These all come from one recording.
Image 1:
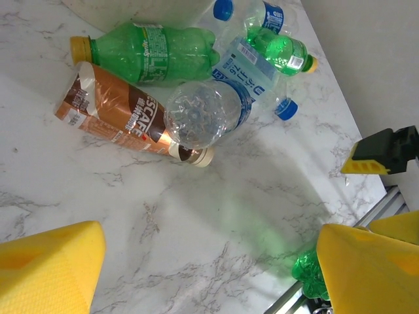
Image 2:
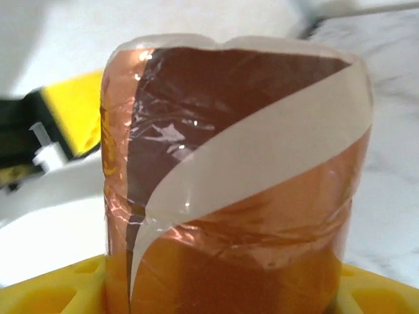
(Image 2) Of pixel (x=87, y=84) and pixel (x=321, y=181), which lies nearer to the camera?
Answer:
pixel (x=321, y=181)
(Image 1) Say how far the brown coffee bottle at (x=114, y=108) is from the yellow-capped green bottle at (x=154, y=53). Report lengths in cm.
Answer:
approx 8.2 cm
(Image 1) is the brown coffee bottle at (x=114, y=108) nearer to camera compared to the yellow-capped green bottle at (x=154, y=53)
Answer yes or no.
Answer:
yes
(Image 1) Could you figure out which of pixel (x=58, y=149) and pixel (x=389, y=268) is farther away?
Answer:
The farther one is pixel (x=58, y=149).
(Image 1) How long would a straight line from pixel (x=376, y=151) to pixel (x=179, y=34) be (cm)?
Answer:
Roughly 24.9 cm.
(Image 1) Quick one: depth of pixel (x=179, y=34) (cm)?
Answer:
About 28.7 cm from the camera.
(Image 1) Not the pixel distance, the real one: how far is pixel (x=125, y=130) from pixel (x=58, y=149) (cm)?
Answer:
It comes to 7.0 cm.
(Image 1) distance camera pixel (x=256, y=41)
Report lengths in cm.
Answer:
Roughly 38.6 cm.
